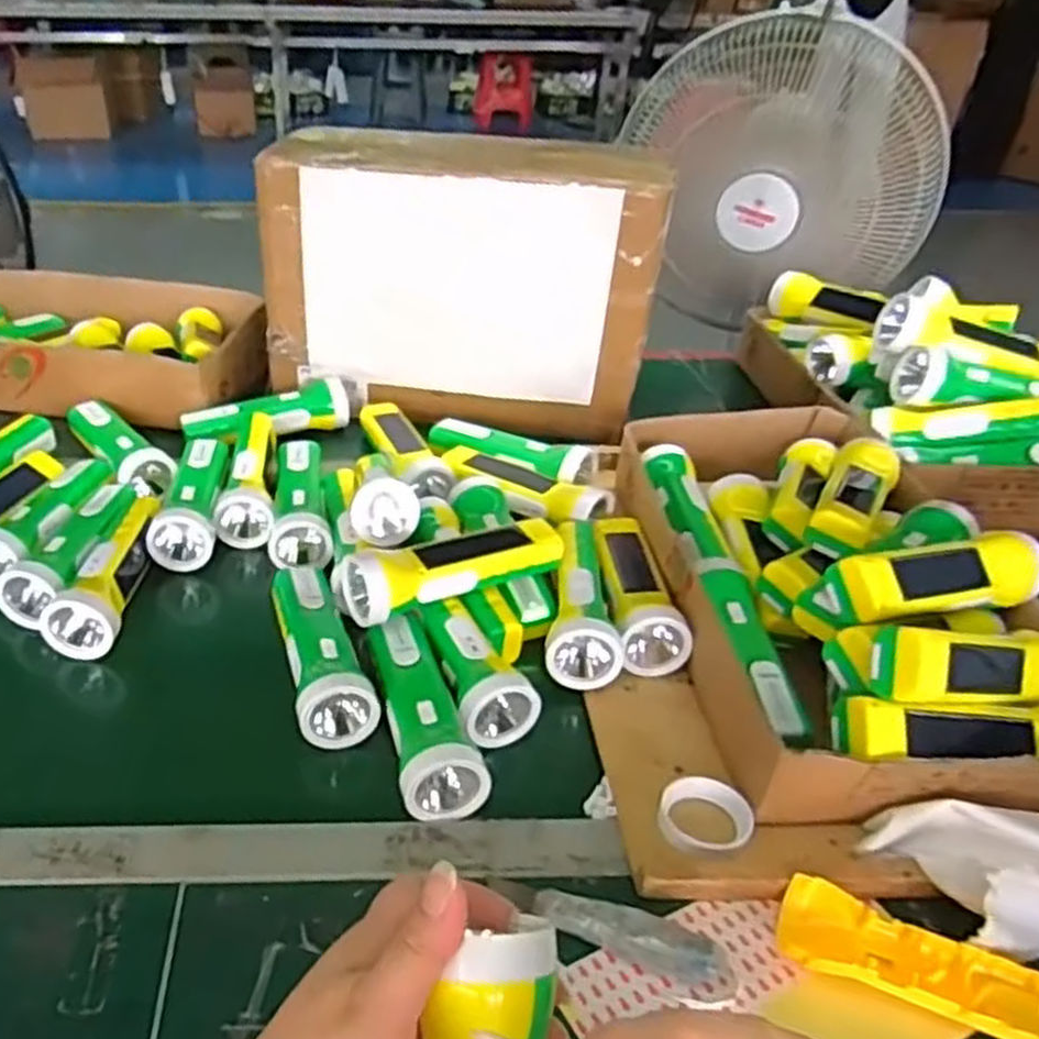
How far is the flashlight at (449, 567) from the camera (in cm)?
66.2
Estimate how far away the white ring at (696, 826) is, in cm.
53.5
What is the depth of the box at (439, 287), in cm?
91.3
